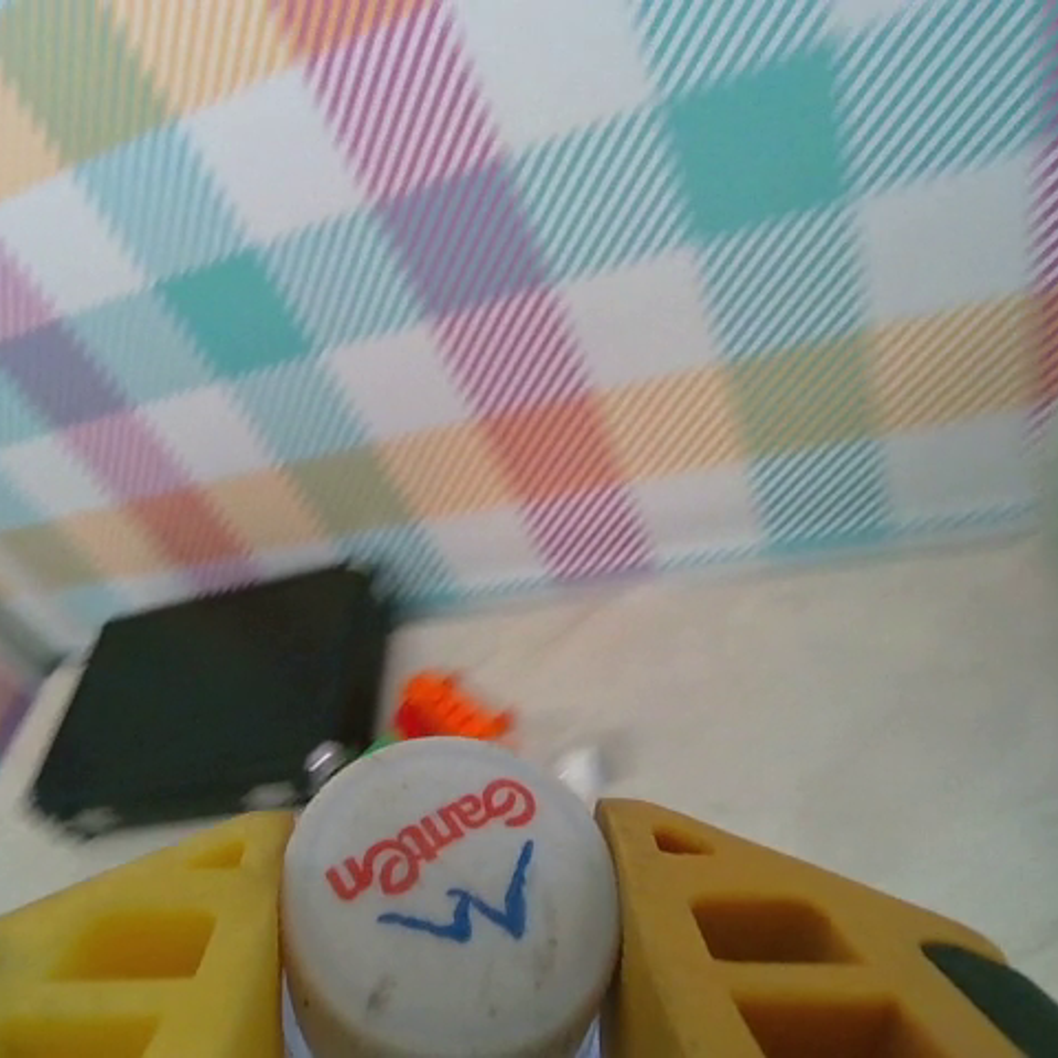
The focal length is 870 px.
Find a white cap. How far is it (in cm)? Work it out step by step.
Position in the image: (450, 909)
Endpoints: (283, 898), (616, 898)
Span in the image = 616 - 283 = 333 px
True span ~ 2.8 cm
Depth = focal length * true span / span in the image = 870 * 2.8 / 333 = 7.3 cm
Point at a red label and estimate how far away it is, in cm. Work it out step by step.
Position in the image: (395, 858)
Endpoints: (337, 896), (528, 791)
Span in the image = sqrt((528 - 337)**2 + (896 - 791)**2) = 218 px
True span ~ 2.0 cm
Depth = focal length * true span / span in the image = 870 * 2.0 / 218 = 8.0 cm
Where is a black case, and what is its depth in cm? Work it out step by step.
Position in the image: (206, 704)
Endpoints: (51, 746), (379, 668)
Span in the image = sqrt((379 - 51)**2 + (746 - 668)**2) = 337 px
True span ~ 29.5 cm
Depth = focal length * true span / span in the image = 870 * 29.5 / 337 = 76.2 cm
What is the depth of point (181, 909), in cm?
7.0
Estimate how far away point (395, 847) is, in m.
0.078
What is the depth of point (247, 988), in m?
0.058
